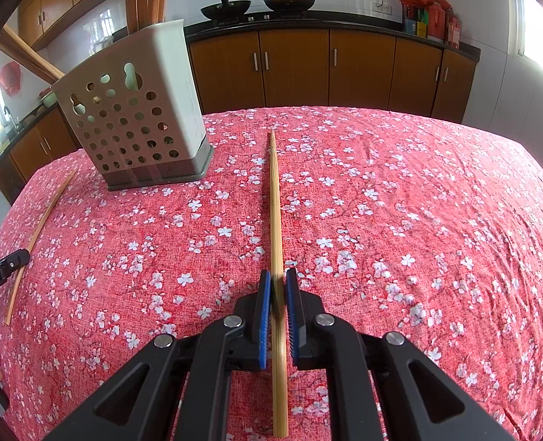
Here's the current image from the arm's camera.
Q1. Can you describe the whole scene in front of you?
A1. A long, thin wooden stick lies on a red and white speckled surface, with black gripper fingers on either side of its lower part. A grey container with holes in it stands at the upper left, and another thin stick lies near the left edge. Brown cabinets with a dark countertop are in the background.

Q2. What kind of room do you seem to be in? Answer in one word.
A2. Kitchen

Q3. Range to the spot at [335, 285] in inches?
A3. Close to 4.9 inches.

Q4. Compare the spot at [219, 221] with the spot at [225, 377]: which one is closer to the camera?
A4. Should be the spot at [225, 377].

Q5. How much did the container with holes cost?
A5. Can't tell from the photo.

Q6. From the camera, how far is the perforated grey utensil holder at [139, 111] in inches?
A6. The perforated grey utensil holder at [139, 111] sits about 5.5 inches away.

